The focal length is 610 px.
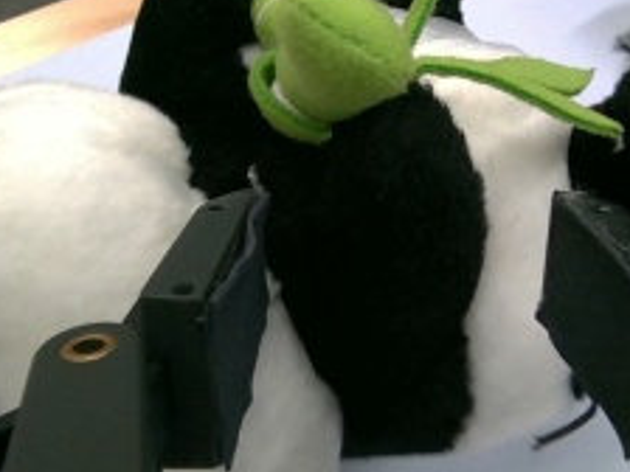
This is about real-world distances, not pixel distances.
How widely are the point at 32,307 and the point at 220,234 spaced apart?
0.041 meters

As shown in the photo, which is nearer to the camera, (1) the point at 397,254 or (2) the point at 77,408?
(2) the point at 77,408

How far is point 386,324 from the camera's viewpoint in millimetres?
129

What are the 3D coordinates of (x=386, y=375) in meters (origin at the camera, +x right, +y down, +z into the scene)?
(0.016, 0.030, 0.133)

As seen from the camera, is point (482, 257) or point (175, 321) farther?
point (482, 257)

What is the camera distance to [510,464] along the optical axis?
192mm

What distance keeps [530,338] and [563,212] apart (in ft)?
0.168

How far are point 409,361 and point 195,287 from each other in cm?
7.2

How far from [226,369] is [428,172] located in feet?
0.211

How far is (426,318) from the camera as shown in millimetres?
129

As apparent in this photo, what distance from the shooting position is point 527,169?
0.439 ft

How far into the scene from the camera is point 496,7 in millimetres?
346

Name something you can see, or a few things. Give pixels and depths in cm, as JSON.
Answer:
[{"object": "plush panda", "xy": [378, 276], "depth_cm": 12.7}]

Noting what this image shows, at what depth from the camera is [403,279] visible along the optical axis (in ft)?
0.415

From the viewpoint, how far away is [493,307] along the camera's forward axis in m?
0.132

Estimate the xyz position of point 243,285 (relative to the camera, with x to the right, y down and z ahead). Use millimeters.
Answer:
(-9, 6, 82)

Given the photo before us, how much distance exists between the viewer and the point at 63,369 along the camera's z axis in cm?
6.5
